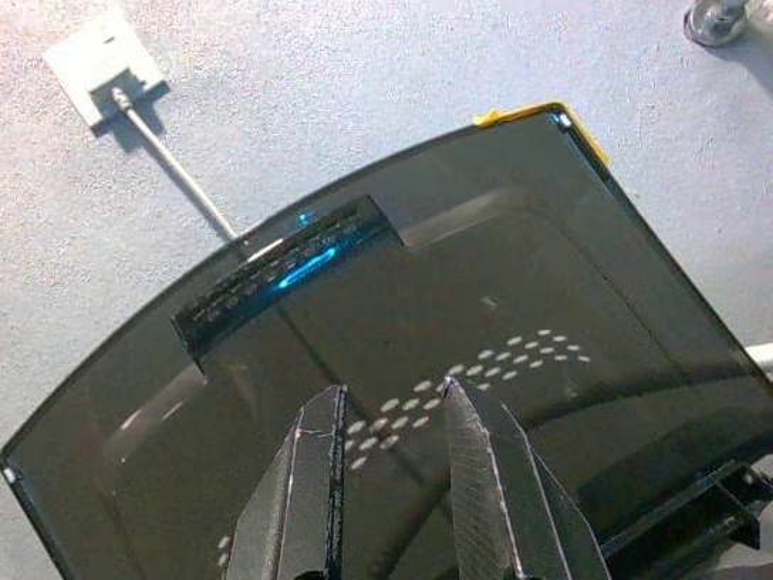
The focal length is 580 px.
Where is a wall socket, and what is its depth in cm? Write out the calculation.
Position in the image: (105, 57)
Edges: (65, 92), (141, 44)
Size in pixels = √((141 - 65)² + (92 - 44)²) = 90 px
True size ≈ 9.4 cm
Distance = focal length · true size / size in pixels = 580 · 9.4 / 90 = 60.6 cm
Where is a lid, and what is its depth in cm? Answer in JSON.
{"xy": [461, 300], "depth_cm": 36.8}
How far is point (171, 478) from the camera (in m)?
0.355
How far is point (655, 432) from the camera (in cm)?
34.0
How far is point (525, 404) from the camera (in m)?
0.348
